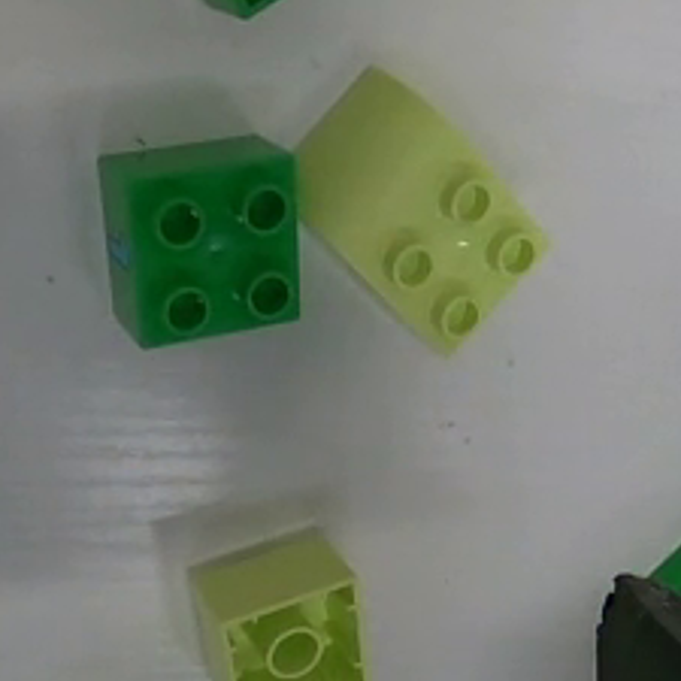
Q1. The dark green lego at (x=201, y=219) is where the lime brick at (x=404, y=198) has to end up. Which way does it move, left or right?
1: left
2: right
A1. 1

Q2. Is the lime brick at (x=404, y=198) too wide for gripper fingers that max out at 0.8in?
1: No
2: Yes
A2. 2

